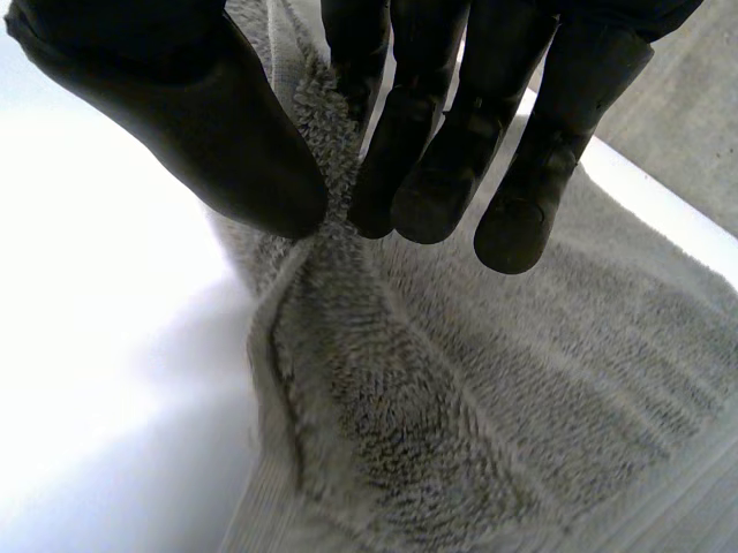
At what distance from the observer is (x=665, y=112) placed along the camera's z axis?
1.724 ft

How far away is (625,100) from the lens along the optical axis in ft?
1.821

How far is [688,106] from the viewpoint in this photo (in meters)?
0.509

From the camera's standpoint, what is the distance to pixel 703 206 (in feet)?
1.681

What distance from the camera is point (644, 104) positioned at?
541 millimetres

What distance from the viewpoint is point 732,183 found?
491 millimetres

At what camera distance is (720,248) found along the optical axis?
0.456m

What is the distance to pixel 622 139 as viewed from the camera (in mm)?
565

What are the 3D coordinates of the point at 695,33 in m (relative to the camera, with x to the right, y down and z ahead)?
(0.363, -0.262, 0.494)

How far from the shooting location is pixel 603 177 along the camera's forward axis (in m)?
0.483
